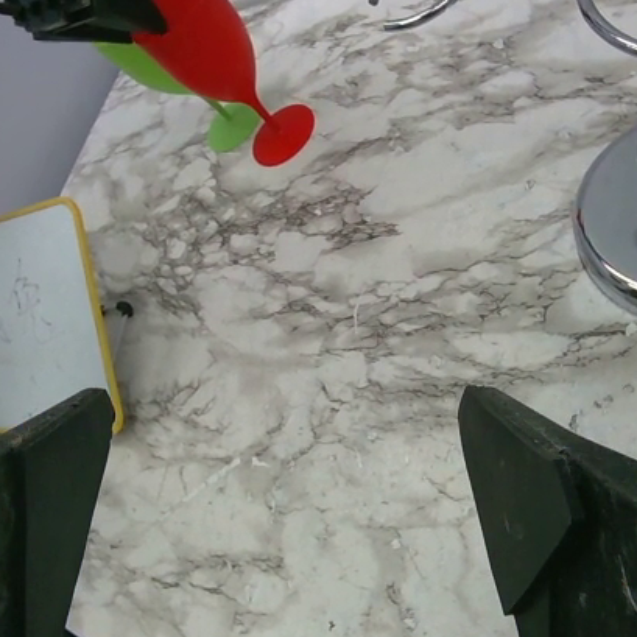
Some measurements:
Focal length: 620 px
find the forward offset of the marble seen at (287, 542) from the fingertips along the gripper's axis
No need to be exact. Spell it out.

seven centimetres

